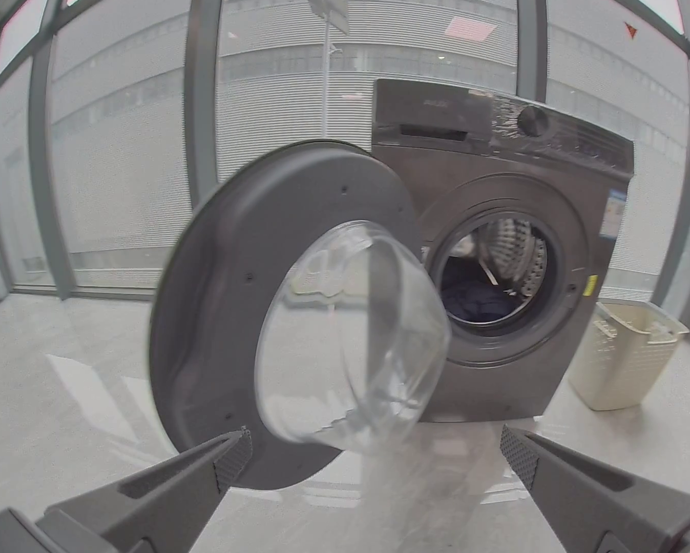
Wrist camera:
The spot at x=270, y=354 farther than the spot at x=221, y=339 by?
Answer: Close to 3.9 cm.
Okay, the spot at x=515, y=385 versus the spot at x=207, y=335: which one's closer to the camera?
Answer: The spot at x=207, y=335, by the look of it.
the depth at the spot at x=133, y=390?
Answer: Roughly 78.3 cm.
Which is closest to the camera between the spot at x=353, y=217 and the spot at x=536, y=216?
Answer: the spot at x=353, y=217
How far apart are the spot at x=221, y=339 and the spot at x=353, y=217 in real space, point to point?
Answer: Around 17.0 cm.
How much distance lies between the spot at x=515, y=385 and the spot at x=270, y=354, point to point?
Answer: 68.7 cm
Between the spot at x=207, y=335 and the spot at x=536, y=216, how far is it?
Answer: Approximately 57.5 cm.
